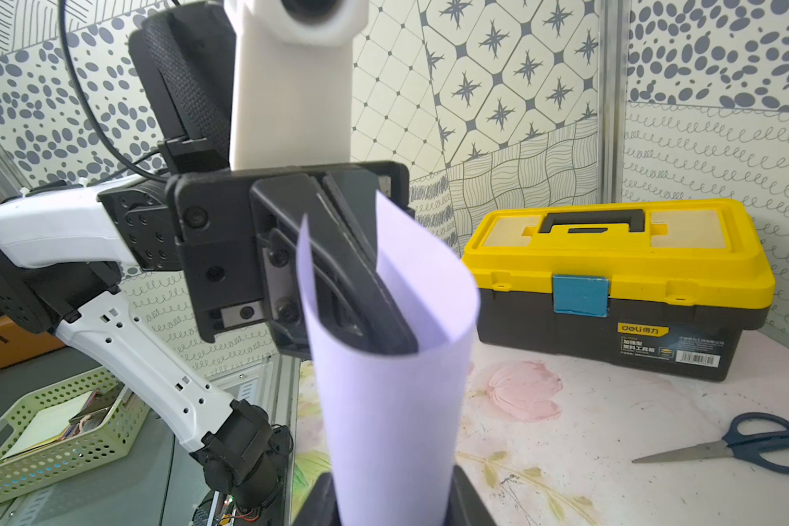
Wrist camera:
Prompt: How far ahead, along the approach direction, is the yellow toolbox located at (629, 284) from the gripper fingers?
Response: About 0.325 metres

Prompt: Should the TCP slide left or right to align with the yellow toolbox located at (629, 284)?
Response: Right

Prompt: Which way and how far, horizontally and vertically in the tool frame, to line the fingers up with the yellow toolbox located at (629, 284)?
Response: 0.294 metres right; 0.101 metres down

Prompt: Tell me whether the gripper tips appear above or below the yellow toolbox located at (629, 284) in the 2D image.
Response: Below

